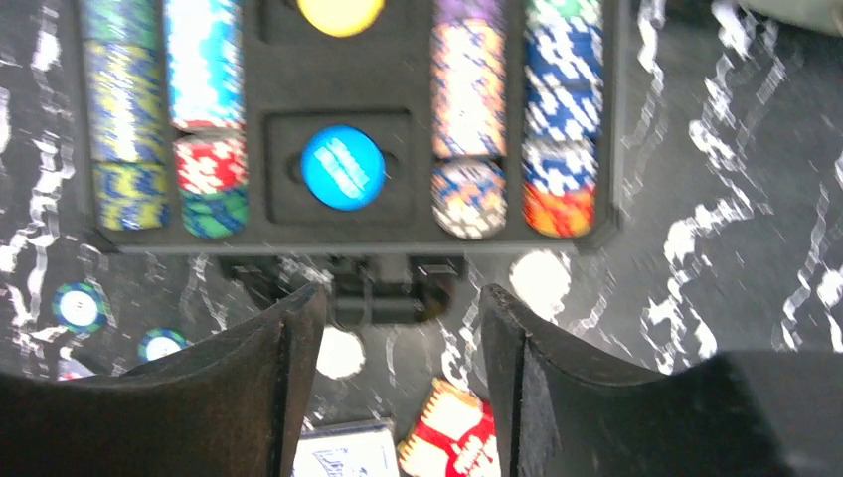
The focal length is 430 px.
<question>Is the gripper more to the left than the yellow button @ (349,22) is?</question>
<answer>no</answer>
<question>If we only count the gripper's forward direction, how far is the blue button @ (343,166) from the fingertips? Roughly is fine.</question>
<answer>13 centimetres from the fingertips.</answer>
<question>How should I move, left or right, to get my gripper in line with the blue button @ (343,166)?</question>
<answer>My answer: left.</answer>
